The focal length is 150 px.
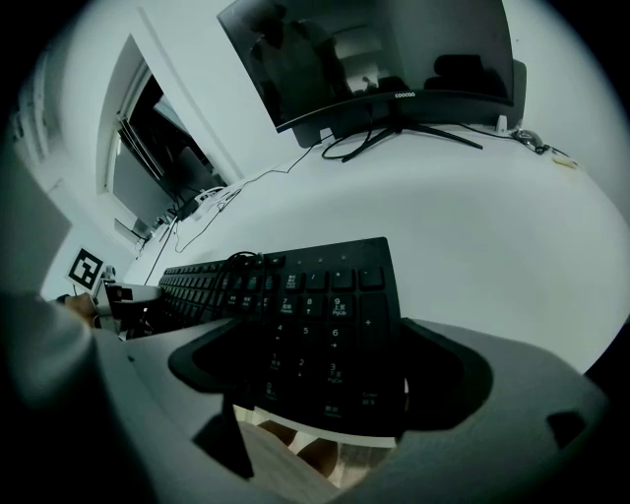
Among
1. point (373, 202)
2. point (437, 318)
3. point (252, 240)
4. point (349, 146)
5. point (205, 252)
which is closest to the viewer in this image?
point (437, 318)

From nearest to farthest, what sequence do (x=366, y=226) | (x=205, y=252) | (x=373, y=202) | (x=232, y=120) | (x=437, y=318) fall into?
(x=437, y=318), (x=366, y=226), (x=373, y=202), (x=205, y=252), (x=232, y=120)

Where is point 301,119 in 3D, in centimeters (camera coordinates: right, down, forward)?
(-3.4, -30.1, 28.5)

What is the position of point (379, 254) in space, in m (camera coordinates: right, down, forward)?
(0.050, 0.005, 0.112)

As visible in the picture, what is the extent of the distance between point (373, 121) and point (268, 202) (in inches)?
14.44

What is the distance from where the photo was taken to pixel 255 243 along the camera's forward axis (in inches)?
9.26

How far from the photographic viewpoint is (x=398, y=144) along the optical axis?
11.04 inches

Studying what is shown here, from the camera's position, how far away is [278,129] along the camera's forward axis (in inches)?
12.17

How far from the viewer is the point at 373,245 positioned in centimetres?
11.7

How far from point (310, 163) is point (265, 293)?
36.1cm

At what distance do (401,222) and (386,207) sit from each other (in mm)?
34

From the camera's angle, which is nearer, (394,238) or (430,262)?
(430,262)

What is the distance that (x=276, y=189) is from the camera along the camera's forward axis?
1.121ft

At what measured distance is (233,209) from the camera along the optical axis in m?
0.379

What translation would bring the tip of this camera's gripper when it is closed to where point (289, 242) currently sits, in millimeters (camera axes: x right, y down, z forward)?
(-30, -60, 100)

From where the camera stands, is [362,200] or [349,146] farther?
[349,146]

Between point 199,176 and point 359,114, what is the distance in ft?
2.312

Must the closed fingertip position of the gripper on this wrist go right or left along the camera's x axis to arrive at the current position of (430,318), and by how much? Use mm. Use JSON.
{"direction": "right", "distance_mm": 99}

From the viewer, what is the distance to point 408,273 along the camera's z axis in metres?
0.124

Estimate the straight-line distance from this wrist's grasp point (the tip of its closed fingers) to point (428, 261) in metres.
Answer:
0.122

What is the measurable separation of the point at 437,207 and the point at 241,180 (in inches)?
26.27

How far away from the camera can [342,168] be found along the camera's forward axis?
11.30 inches

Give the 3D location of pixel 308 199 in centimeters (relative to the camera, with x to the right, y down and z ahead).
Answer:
(-1.4, -8.6, 25.7)

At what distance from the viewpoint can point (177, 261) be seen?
342mm

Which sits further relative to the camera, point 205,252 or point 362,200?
point 205,252
